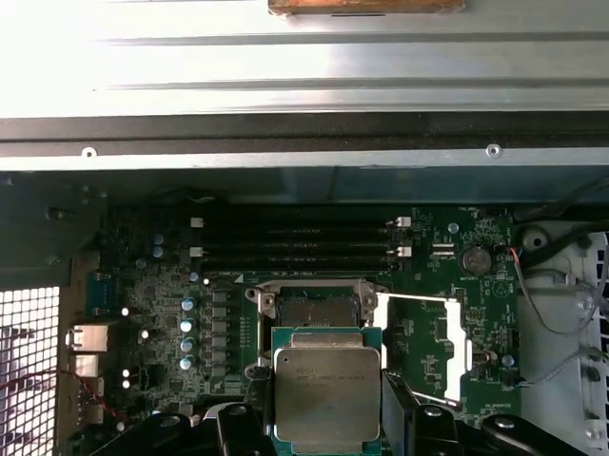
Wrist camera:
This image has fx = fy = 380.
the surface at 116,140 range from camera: 12.9 cm
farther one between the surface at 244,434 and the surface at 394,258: The surface at 394,258
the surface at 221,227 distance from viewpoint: 27.4 cm
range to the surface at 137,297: 27.3 cm
